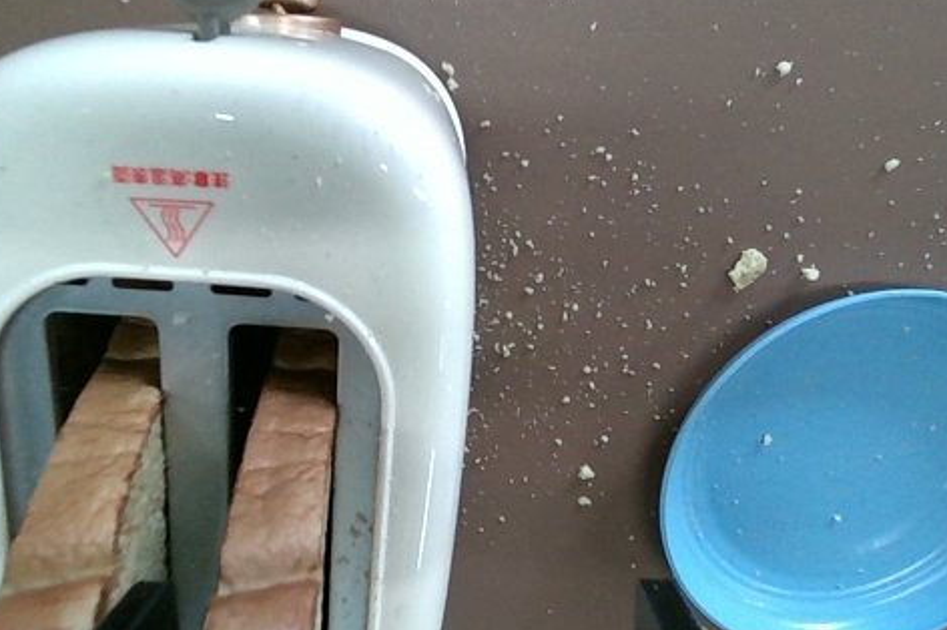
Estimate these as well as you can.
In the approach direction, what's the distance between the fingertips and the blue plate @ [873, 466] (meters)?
0.21 m

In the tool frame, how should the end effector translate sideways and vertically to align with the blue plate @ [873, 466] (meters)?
right 0.21 m, down 0.04 m

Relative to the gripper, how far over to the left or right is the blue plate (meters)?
right 0.21 m

